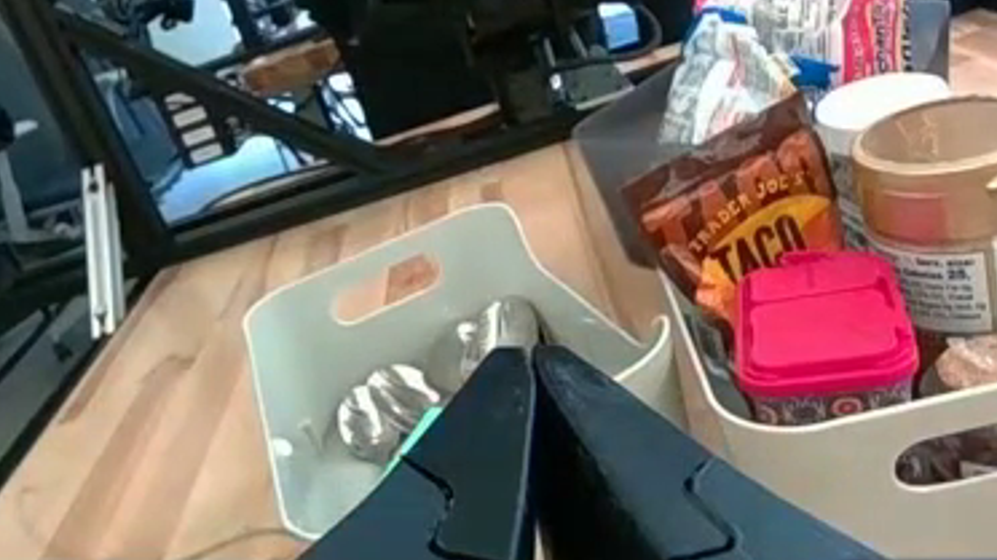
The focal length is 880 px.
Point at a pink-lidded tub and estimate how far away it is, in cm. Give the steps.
Position in the image: (826, 346)
Edge pixels: (735, 354), (907, 314)
Size in the image = sqrt((907 - 735)^2 + (354 - 314)^2) = 177 px
True size: about 4.9 cm
Depth = focal length * true size / size in the image = 880 * 4.9 / 177 = 24.4 cm
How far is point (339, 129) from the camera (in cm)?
74.4
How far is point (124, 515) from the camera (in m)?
0.443
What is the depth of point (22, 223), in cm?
291.1
